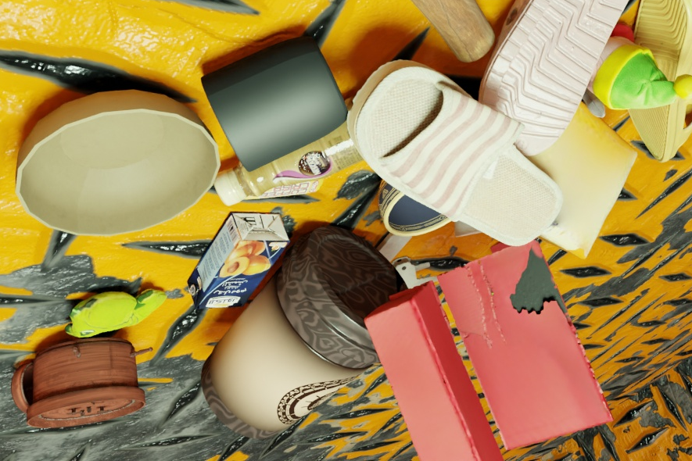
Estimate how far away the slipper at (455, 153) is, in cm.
63.6
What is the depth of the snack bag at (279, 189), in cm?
72.9
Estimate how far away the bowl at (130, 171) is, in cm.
58.3
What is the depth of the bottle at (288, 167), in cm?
67.4
